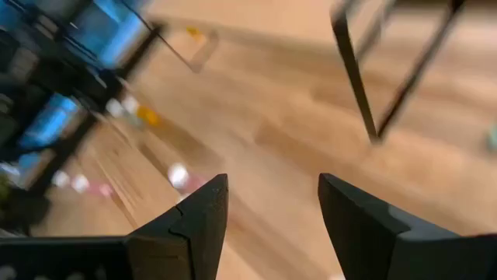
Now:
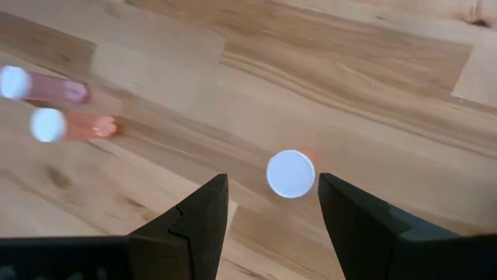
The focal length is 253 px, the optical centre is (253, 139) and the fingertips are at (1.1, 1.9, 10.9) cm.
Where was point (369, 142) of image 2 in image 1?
out of view
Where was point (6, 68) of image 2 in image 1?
[174, 164]
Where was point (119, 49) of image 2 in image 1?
[239, 166]
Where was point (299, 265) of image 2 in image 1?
out of view
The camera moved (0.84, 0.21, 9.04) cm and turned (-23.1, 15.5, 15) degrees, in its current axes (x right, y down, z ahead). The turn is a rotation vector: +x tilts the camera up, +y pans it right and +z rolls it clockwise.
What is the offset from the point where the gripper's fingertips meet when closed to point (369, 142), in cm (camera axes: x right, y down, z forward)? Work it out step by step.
Same point in image 1: out of view, so can't triangulate
Depth ~ 18.4 cm
Right of the camera = (x - centre x) * depth / focal length = (369 - 253) * 18.4 / 253 = 8.4 cm
Down from the camera = (y - centre y) * depth / focal length = (142 - 139) * 18.4 / 253 = 0.2 cm
From the fingertips = (right, down, depth) - fingertips = (8.4, 0.2, 18.4) - (1.1, 1.9, 10.9) = (7.3, -1.7, 7.5) cm
Between the fingers? no
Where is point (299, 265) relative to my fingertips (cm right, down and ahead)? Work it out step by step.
Same point in image 1: out of view, so can't triangulate
Depth ~ 20.3 cm
Right of the camera = (x - centre x) * depth / focal length = (299 - 253) * 20.3 / 253 = 3.7 cm
Down from the camera = (y - centre y) * depth / focal length = (265 - 139) * 20.3 / 253 = 10.1 cm
From the fingertips = (right, down, depth) - fingertips = (3.7, 10.1, 20.3) - (1.1, 1.9, 10.9) = (2.6, 8.2, 9.4) cm
Between the fingers? no
